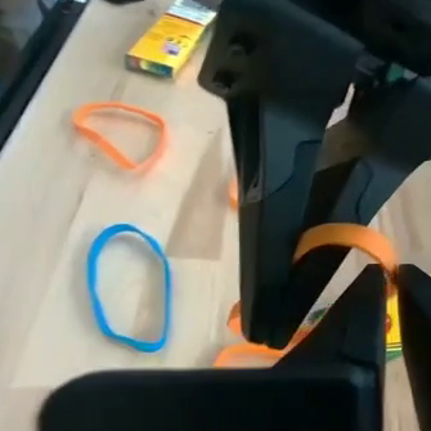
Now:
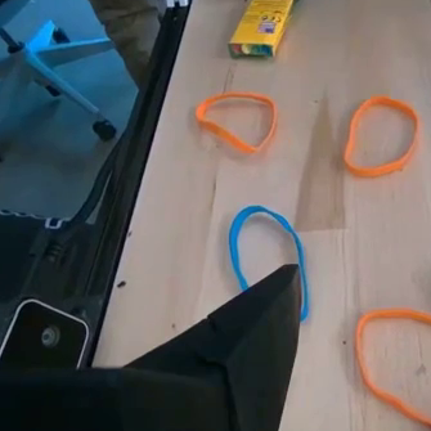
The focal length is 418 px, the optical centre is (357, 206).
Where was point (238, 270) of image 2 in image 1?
[93, 289]
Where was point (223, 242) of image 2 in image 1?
[80, 255]
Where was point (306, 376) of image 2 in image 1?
hidden
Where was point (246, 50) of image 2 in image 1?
[144, 66]
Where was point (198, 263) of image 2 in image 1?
[45, 277]
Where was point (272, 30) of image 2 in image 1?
[175, 53]
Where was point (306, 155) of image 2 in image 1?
[191, 182]
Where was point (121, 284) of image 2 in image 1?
out of view
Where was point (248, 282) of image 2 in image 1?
[103, 304]
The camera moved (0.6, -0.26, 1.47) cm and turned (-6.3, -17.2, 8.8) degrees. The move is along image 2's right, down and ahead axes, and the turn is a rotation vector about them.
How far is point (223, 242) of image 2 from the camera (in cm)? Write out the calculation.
Same point in image 1: (80, 255)
Lens distortion: too large to triangulate
Depth ≈ 24.5 cm
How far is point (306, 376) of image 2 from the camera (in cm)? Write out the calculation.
Same point in image 1: hidden, so can't triangulate
Depth ≈ 20.3 cm
